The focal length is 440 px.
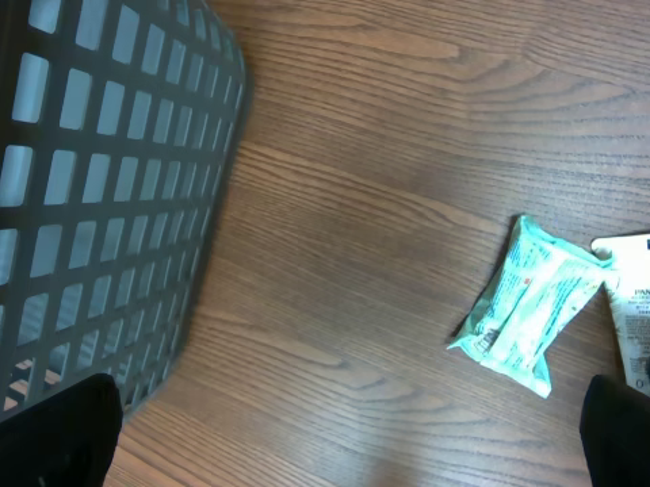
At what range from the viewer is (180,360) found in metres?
0.453

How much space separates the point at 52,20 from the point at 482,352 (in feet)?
1.133

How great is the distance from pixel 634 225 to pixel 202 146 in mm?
336

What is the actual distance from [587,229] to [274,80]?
0.291 meters

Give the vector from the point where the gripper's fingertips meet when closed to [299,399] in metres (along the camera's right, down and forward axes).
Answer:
(-0.027, 0.115, 0.324)

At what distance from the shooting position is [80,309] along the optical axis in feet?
0.844

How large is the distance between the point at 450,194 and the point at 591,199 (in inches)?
4.23

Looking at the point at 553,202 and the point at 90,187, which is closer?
the point at 90,187

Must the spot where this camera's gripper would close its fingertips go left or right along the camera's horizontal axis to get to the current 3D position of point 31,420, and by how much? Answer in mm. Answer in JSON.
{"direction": "left", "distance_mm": 52}

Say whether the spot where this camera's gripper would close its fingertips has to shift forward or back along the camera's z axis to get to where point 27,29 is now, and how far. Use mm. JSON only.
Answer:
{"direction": "forward", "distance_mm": 65}

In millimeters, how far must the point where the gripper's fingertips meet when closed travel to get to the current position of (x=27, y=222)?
169

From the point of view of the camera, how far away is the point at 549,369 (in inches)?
13.86

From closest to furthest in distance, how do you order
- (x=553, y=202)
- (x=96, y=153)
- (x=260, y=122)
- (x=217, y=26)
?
(x=96, y=153) → (x=217, y=26) → (x=553, y=202) → (x=260, y=122)

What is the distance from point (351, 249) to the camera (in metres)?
0.390

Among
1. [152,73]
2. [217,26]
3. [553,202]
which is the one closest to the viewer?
[152,73]

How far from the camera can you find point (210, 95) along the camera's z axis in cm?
32.3

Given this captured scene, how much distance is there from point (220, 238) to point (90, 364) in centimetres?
17.0

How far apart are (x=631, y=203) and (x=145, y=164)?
1.141 feet

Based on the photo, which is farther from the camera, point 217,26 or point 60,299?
point 217,26

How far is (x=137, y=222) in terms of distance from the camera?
28.8 cm

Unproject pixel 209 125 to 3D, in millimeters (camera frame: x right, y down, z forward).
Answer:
(-88, -90, 338)

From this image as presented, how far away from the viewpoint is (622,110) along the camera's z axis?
12.60 inches

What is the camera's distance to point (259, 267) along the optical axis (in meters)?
0.417

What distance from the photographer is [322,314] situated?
404mm

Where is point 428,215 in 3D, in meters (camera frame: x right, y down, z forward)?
(0.088, -0.023, 0.368)

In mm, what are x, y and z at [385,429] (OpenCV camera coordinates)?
(55, 170, 398)

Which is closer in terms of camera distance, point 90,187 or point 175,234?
point 90,187
